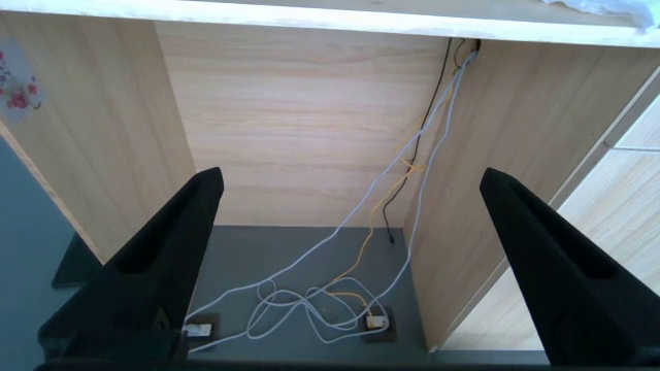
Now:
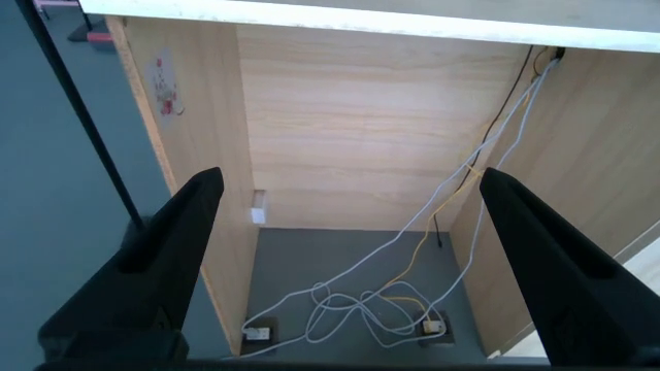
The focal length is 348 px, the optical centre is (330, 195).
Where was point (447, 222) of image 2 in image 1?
[399, 217]
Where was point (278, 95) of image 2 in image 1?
[207, 92]
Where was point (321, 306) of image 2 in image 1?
[265, 302]
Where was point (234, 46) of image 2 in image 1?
[154, 44]
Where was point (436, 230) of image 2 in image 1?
[386, 226]
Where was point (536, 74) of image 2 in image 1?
[457, 67]
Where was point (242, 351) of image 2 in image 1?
hidden
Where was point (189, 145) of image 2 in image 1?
[65, 137]
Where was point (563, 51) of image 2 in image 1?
[479, 43]
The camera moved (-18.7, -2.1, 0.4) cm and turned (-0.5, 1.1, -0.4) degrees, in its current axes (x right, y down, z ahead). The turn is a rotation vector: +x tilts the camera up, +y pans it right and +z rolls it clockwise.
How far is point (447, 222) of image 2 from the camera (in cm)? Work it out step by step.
In image 1: (399, 217)
Lens distortion: small
Without the rotation = (399, 217) rotated by (0.5, -1.1, 0.4) degrees = (392, 214)
Disparity in x = 392 - 447 = -55 px
Pixels from centre = 392 - 330 = 62 px
Depth = (focal length * move right - pixels from centre * move ahead) / disparity = (348 * (-18.7) - 62 * 0.4) / (-55) = (-6507.6 - 24.8) / (-55) = -6532.4 / (-55) = 118.8 cm
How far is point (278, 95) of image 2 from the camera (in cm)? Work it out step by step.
In image 1: (207, 92)
Lens distortion: small
Without the rotation = (207, 92) rotated by (0.5, -1.1, 0.4) degrees = (200, 87)
Disparity in x = 200 - 278 = -78 px
Pixels from centre = 200 - 330 = -130 px
Depth = (focal length * move right - pixels from centre * move ahead) / disparity = (348 * (-18.7) - (-130) * 0.4) / (-78) = (-6507.6 - (-52)) / (-78) = -6455.6 / (-78) = 82.8 cm
